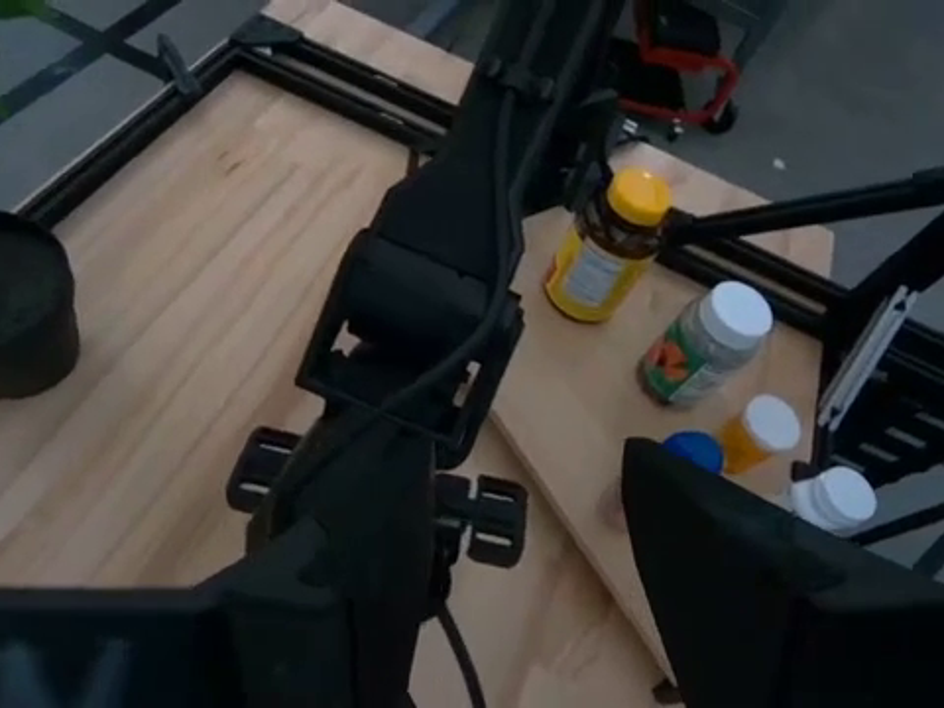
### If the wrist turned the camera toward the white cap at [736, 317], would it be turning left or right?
right

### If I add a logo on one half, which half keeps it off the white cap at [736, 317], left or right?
left

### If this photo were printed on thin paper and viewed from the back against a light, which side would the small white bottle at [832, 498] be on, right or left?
left

